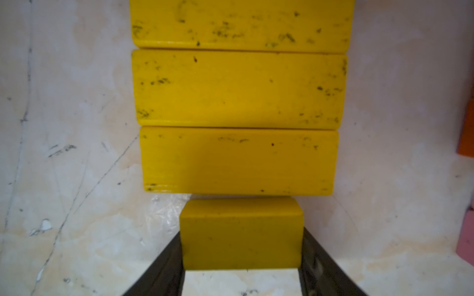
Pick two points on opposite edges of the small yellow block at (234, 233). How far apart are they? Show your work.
Actual size ≈ 6.0 cm
Edge pixels: (180, 234), (303, 232)
Size in the image = √((303 - 180)² + (234 - 232)²) = 123 px
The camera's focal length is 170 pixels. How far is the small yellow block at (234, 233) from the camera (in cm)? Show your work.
Depth = focal length × actual size / size in the image = 170 × 6.0 / 123 = 8.3 cm
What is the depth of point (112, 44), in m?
0.085
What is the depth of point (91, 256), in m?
0.101
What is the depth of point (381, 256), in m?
0.104
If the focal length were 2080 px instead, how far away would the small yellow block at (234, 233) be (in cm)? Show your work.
Depth = focal length × actual size / size in the image = 2080 × 6.0 / 123 = 101.5 cm
